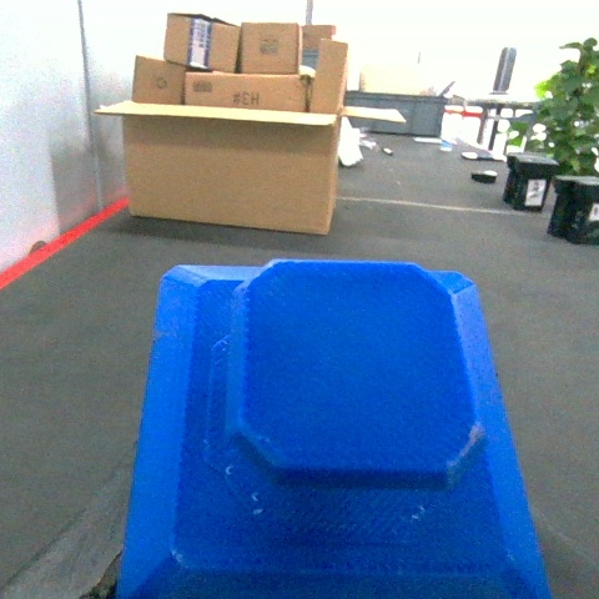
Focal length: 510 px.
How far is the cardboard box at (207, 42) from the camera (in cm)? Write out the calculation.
Actual size ≈ 14.8 cm
Opposite edges: (164, 36), (237, 46)
Size in pixels = √((237 - 164)² + (46 - 36)²) = 74 px
Distance from the camera = focal length × actual size / size in pixels = 510 × 14.8 / 74 = 102.0 cm
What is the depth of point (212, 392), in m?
0.066
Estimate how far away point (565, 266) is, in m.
1.004
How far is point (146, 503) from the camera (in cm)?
6.3
